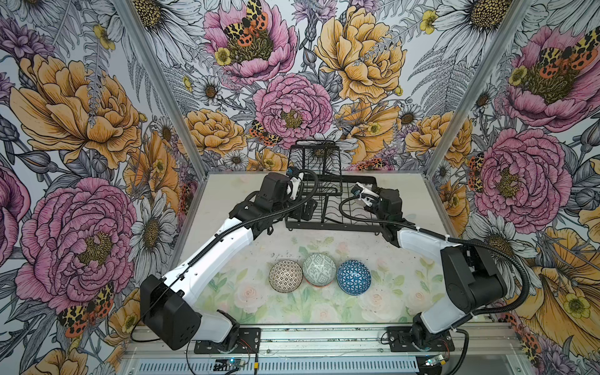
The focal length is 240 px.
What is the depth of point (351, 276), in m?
0.86
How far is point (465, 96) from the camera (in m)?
0.95
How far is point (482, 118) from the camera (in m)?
0.91
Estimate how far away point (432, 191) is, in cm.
121.2
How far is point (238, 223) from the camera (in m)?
0.52
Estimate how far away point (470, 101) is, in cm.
94.9
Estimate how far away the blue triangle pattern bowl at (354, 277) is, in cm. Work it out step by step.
Real size ≈ 11.9 cm
Edge pixels: (341, 264), (366, 290)
Size in the image = √((366 − 341)² + (290 − 264)²) = 36 px
Depth = focal length × real size ÷ size in the image = 240 × 11.9 ÷ 36 = 79.3 cm
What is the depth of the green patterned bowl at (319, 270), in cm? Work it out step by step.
Real size ≈ 11.6 cm
Edge pixels: (307, 281), (331, 258)
Size in the image = √((331 − 307)² + (281 − 258)²) = 33 px
Depth = focal length × real size ÷ size in the image = 240 × 11.6 ÷ 33 = 84.4 cm
